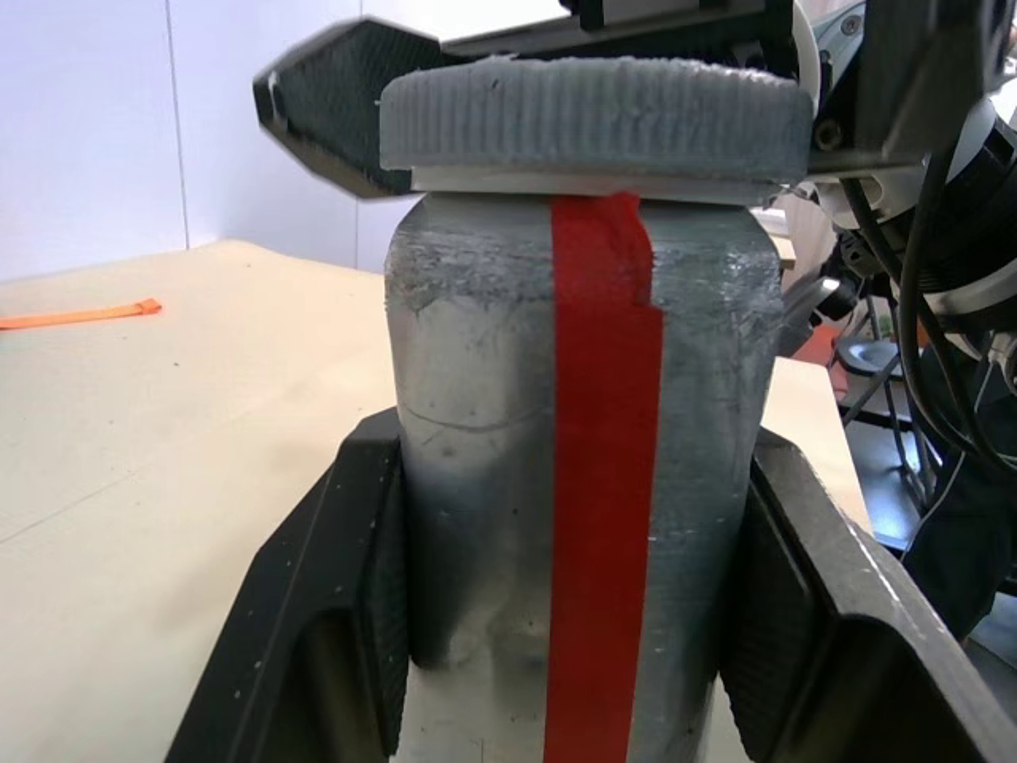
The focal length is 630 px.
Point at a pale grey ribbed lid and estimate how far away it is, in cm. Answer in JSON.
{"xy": [658, 120], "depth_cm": 5.8}
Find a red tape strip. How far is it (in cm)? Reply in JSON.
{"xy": [609, 329], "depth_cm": 5.9}
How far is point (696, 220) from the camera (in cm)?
6.3
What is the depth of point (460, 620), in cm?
7.2
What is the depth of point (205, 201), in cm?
82.3
